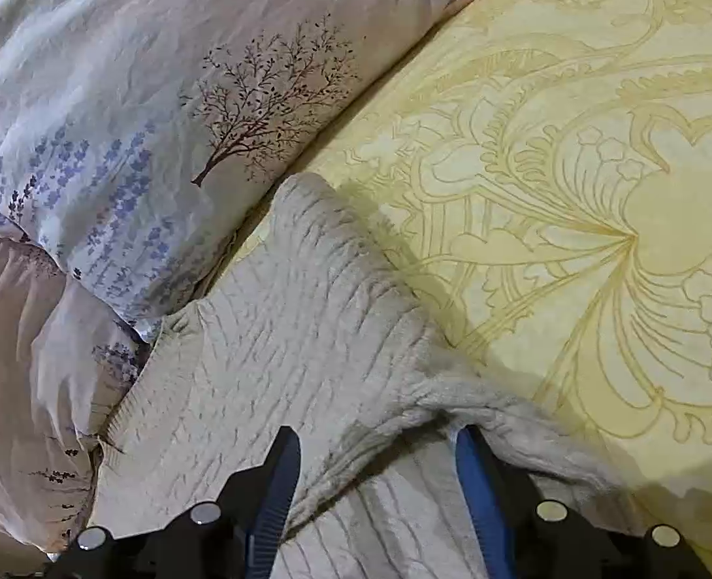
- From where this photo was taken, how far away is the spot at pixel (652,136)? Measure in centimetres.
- 12.1 centimetres
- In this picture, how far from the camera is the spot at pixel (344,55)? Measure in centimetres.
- 23.9 centimetres
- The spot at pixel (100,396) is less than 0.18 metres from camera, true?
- no
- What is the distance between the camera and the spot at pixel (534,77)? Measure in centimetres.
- 17.5 centimetres
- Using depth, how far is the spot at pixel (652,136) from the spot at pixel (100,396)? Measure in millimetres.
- 450 millimetres
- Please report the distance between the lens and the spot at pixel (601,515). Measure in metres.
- 0.084 metres
